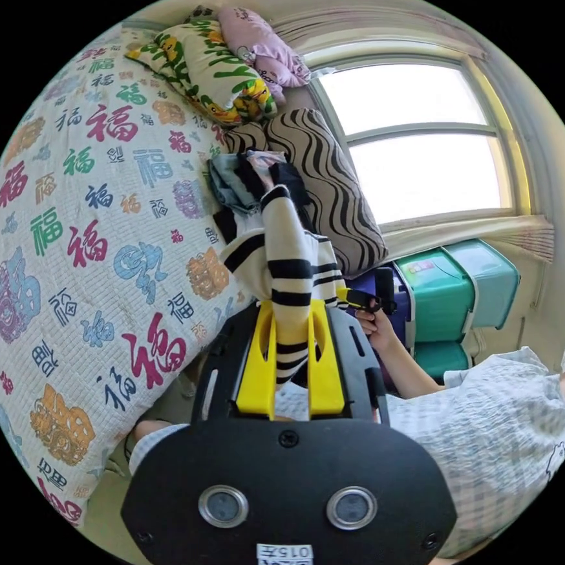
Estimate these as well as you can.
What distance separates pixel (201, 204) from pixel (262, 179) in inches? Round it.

About 11 inches

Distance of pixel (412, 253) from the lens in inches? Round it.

About 37 inches

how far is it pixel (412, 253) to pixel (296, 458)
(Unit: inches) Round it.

About 49 inches

